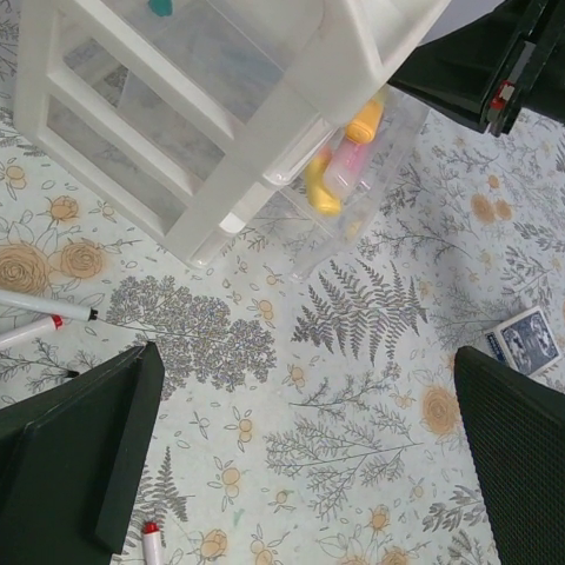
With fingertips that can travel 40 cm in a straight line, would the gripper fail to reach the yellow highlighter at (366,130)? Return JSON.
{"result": false}

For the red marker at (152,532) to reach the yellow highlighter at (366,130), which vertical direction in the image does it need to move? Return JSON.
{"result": "up"}

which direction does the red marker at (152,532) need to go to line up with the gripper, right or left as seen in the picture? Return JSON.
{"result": "right"}

